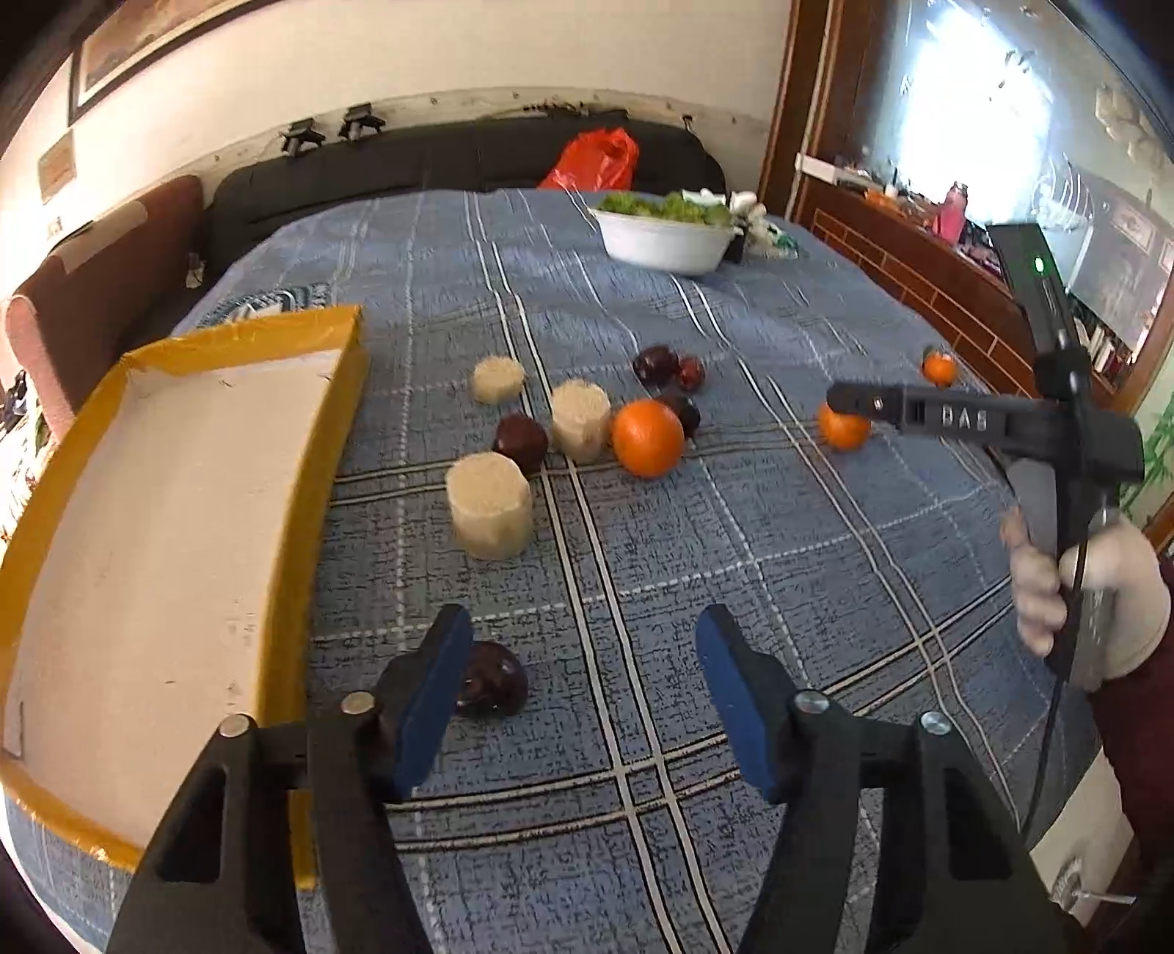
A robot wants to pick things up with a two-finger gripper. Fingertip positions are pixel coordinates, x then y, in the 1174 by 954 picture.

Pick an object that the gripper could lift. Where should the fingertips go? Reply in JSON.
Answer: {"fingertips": [[454, 392], [542, 385]]}

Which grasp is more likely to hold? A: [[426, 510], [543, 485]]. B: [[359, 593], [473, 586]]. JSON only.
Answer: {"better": "A", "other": "misses"}

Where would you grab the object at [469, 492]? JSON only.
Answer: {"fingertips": [[431, 526], [553, 510]]}

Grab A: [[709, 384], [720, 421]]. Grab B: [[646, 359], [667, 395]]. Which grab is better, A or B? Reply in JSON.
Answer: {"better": "B", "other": "slips"}

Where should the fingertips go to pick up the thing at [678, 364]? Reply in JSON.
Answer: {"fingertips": [[605, 365], [729, 396]]}

